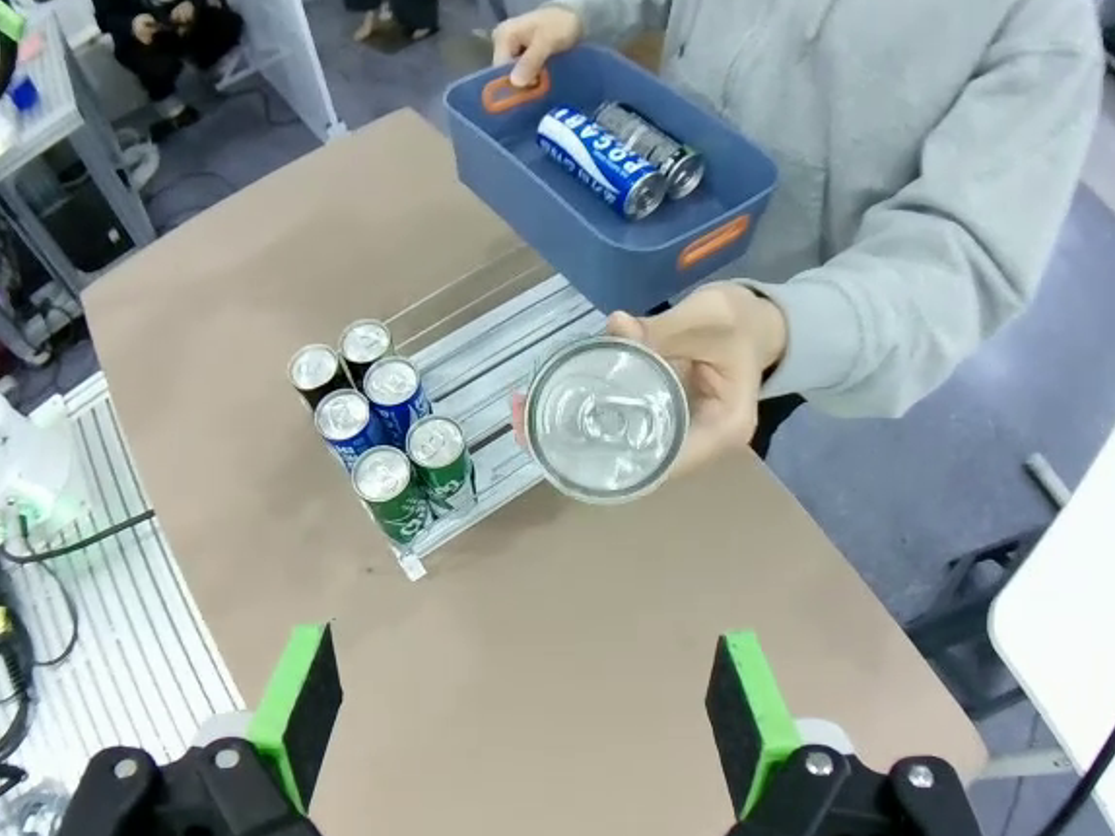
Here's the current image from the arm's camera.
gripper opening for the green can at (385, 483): 47 millimetres
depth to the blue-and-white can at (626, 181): 575 millimetres
